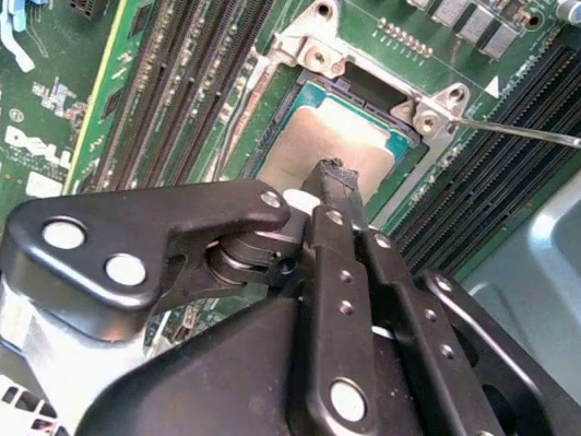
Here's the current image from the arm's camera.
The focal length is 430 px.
camera range to the spot at pixel <334, 117> = 15.3 centimetres
camera range to the spot at pixel <419, 271> = 19.8 centimetres
camera range to the spot at pixel <80, 380> = 6.3 centimetres
camera range to the thin locking lever near <549, 136> = 11.6 centimetres
camera range to the spot at pixel <99, 221> = 7.5 centimetres
camera range to the spot at pixel <250, 69> = 15.0 centimetres
